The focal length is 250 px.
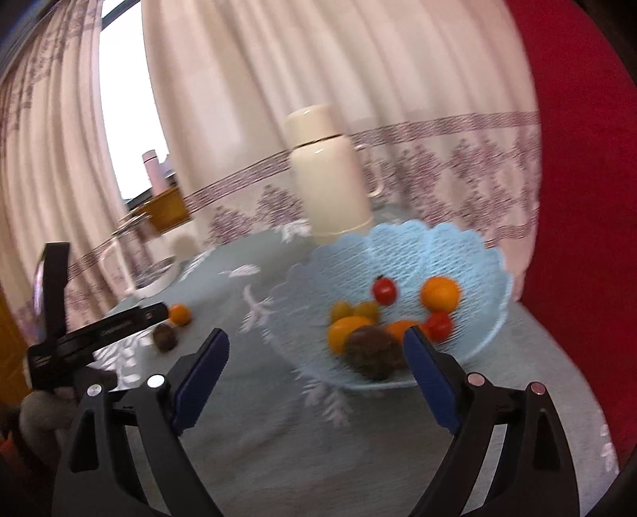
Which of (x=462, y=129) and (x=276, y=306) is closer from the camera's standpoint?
(x=276, y=306)

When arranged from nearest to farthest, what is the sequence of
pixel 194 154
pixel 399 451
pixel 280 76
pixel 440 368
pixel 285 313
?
pixel 440 368
pixel 399 451
pixel 285 313
pixel 280 76
pixel 194 154

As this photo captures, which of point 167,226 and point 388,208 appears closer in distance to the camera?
point 388,208

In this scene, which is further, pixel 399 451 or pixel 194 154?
pixel 194 154

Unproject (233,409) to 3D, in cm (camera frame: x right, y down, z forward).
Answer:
(-7.3, 13.1, 18.1)

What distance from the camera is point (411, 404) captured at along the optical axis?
143 millimetres

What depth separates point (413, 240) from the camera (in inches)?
10.73

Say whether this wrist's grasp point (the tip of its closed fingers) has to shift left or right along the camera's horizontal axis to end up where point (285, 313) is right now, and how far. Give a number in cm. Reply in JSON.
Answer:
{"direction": "left", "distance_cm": 3.0}

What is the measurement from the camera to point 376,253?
0.29 m

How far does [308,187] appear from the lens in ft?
1.29

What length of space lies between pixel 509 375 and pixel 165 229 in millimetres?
883

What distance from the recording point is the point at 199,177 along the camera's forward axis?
0.59 meters

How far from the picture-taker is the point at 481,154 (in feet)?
1.78

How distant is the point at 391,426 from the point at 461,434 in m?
0.11

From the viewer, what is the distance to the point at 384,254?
28.9cm

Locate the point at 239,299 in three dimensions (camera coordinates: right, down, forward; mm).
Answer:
(-114, 56, 352)

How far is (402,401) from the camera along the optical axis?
0.488 feet

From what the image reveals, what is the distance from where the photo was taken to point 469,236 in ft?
0.70

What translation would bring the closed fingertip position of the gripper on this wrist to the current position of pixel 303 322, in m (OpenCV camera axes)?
(-0.014, 0.021, 0.102)

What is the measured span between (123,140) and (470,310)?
105.2cm

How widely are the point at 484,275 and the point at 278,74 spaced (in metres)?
0.66

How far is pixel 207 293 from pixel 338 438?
1.153 ft

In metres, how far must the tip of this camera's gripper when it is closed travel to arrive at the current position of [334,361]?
0.08

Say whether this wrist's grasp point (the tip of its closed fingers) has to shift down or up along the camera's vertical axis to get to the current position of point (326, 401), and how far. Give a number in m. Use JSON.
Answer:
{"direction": "down", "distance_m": 0.072}

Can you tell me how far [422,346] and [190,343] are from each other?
303 millimetres

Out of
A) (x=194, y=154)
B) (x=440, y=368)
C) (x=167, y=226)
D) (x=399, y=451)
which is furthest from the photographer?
(x=167, y=226)

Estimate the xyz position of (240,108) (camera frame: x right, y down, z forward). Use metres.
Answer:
(-0.200, -0.406, 0.533)
